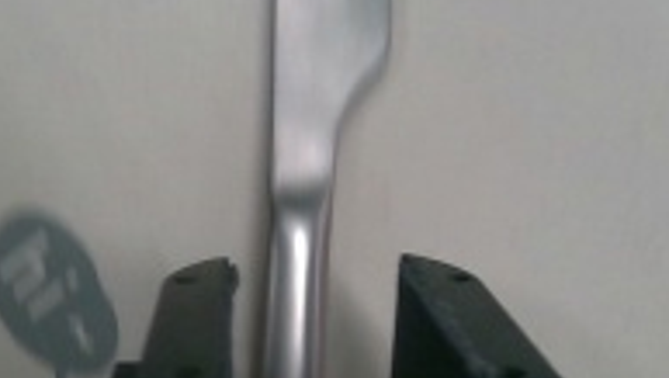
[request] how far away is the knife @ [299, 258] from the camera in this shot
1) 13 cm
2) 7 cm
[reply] 1
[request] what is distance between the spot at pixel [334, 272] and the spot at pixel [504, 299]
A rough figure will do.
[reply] 3 cm
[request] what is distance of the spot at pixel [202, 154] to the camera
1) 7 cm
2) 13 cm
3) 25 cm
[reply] 2
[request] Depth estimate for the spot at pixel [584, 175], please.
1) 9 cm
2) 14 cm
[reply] 2
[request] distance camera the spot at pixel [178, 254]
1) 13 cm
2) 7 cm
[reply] 1
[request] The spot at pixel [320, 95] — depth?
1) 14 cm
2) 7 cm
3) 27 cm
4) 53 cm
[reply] 1
